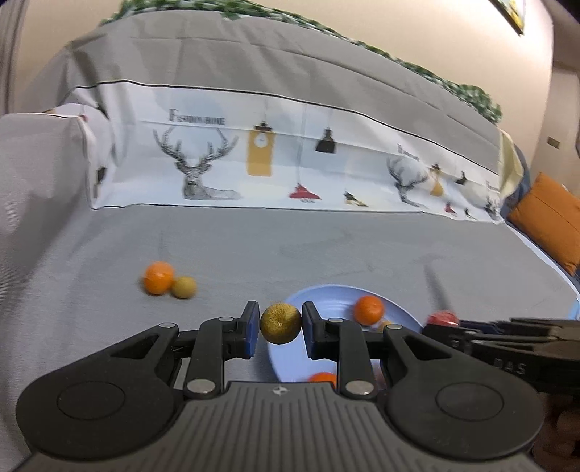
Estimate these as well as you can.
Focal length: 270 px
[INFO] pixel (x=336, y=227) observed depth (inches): 21.2
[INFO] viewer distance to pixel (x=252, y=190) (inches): 23.4
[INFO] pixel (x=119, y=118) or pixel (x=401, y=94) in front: pixel (x=119, y=118)
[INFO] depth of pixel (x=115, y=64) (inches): 15.8
